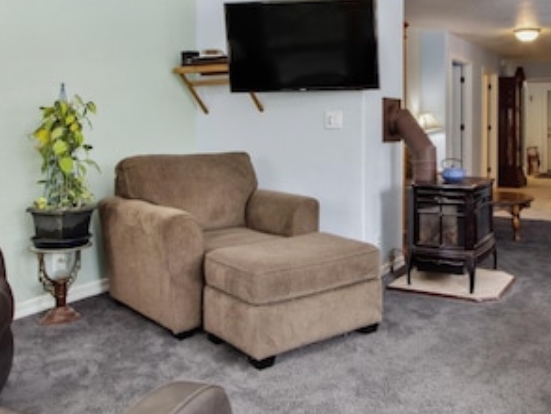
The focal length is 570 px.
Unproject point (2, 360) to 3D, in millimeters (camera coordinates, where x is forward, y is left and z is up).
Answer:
(2344, 991, -552)

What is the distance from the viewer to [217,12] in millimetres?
4082

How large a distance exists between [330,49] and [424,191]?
106cm

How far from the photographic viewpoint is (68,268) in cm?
325

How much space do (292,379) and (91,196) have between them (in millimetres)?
1636

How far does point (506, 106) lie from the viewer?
892cm

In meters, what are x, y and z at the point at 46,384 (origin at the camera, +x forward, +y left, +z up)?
(2.55, 0.91, -0.70)

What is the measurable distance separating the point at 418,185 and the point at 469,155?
15.1 ft

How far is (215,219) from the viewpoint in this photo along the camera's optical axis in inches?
139

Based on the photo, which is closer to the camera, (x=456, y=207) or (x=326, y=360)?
(x=326, y=360)

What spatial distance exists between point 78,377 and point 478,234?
236 centimetres

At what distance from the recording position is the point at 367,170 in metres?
3.67

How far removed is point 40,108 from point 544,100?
382 inches

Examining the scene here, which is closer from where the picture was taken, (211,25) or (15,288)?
(15,288)

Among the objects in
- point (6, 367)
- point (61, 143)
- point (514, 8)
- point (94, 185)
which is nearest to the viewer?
point (6, 367)

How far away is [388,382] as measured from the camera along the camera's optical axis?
238 cm

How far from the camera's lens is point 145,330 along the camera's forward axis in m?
3.11

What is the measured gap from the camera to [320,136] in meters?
3.80

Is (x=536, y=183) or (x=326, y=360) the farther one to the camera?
(x=536, y=183)

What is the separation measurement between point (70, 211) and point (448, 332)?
6.60ft

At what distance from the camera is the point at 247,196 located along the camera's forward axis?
3663 millimetres

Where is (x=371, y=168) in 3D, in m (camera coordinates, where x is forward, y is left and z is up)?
(3.71, -0.65, 0.26)

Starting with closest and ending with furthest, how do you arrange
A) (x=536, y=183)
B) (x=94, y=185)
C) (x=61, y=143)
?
1. (x=61, y=143)
2. (x=94, y=185)
3. (x=536, y=183)
